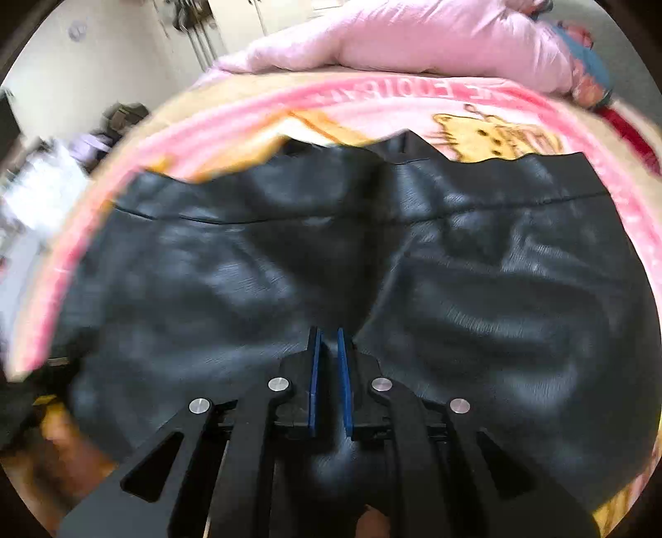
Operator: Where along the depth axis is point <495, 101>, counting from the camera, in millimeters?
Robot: Depth: 278 millimeters.
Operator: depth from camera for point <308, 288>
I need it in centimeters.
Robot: Somewhere near 13.2 centimeters.
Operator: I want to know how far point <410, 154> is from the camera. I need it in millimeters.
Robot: That's 173 millimeters.
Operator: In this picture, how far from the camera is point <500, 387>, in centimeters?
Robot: It's roughly 8.3 centimeters from the lens.
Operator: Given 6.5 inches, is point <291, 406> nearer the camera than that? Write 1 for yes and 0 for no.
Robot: 1
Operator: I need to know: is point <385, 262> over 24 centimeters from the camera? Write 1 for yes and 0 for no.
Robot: 0
